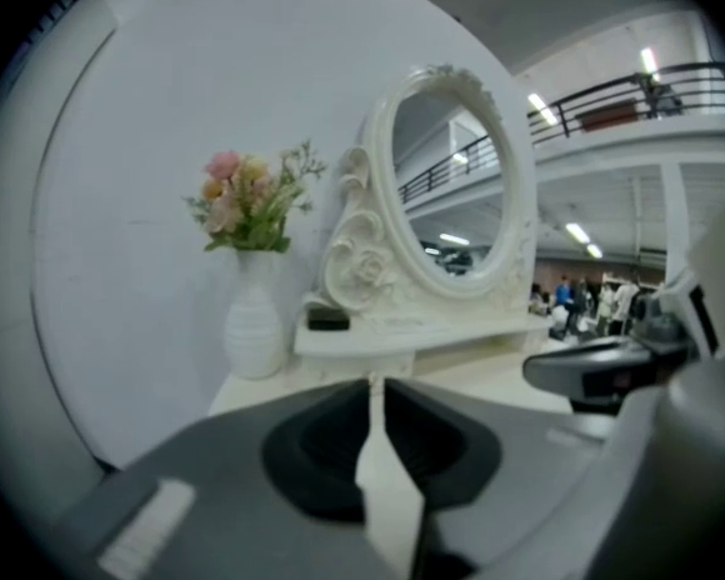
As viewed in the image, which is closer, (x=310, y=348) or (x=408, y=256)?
(x=310, y=348)

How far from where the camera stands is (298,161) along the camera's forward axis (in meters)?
0.196

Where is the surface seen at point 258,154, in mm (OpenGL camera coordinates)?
(-204, 259, -292)

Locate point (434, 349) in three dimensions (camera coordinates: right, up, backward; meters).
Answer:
(0.178, -0.149, -0.440)

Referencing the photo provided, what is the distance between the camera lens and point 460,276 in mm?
427

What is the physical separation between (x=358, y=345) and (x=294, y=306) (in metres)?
0.187

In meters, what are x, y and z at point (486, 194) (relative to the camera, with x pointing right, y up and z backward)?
(1.860, 1.447, -2.319)

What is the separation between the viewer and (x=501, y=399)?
241mm

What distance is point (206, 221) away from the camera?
190mm

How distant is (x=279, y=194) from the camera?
0.207 metres

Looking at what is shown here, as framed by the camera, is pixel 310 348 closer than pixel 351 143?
Yes

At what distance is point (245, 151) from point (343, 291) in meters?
0.335

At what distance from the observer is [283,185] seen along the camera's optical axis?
20.2 centimetres

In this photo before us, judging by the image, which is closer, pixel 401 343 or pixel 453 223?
pixel 401 343

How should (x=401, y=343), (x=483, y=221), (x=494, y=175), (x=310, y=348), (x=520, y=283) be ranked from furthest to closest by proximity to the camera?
(x=483, y=221) → (x=494, y=175) → (x=520, y=283) → (x=401, y=343) → (x=310, y=348)

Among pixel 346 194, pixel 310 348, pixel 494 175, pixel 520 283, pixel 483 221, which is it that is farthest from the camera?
pixel 483 221

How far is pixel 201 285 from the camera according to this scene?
30.6 cm

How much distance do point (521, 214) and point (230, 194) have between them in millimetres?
736

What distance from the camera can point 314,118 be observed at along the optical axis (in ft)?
0.996

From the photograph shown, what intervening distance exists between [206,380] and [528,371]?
1.794ft

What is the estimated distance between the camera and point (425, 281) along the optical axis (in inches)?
15.24

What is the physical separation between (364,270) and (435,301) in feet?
0.637

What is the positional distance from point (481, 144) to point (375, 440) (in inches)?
166.34
